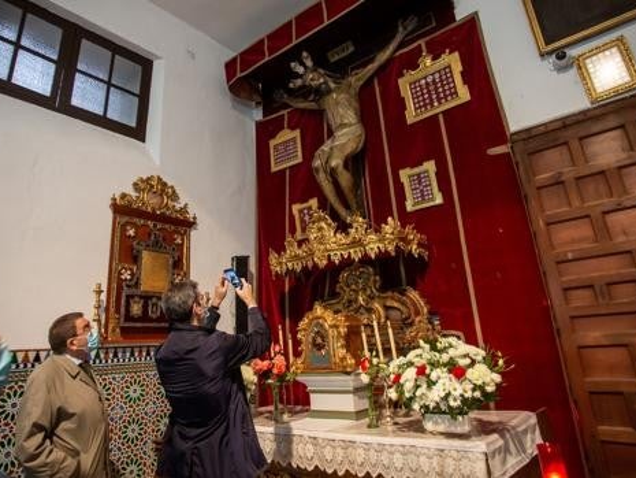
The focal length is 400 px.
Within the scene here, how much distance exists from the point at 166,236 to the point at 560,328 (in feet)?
11.5

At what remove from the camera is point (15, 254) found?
2.86 metres

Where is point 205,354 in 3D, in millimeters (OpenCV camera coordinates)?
(-536, 547, 1862)

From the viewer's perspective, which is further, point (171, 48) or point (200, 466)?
point (171, 48)

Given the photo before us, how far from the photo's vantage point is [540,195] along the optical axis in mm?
3316

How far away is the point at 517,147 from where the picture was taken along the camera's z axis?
3.47 meters

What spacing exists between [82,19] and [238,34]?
209 centimetres

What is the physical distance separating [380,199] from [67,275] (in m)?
3.01

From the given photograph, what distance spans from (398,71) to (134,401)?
4122 mm

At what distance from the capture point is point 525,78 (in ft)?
11.8

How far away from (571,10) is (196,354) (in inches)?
157

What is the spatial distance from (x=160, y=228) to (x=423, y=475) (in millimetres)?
3084

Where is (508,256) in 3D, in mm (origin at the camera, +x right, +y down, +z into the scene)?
(1568, 148, 3410)

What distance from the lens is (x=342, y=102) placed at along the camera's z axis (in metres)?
4.36

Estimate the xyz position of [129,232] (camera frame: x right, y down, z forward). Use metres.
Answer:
(-1.76, -0.06, 3.61)

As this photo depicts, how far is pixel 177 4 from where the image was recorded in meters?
4.76

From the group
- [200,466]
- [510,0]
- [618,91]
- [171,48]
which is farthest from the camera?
[171,48]

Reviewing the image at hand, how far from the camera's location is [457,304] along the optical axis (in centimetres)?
355

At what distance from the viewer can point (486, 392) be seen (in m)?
2.21

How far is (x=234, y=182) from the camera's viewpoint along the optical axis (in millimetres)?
4969

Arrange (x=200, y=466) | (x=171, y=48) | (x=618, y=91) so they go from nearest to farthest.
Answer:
(x=200, y=466) → (x=618, y=91) → (x=171, y=48)

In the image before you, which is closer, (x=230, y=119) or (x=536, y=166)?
(x=536, y=166)

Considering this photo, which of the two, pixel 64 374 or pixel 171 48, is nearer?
pixel 64 374
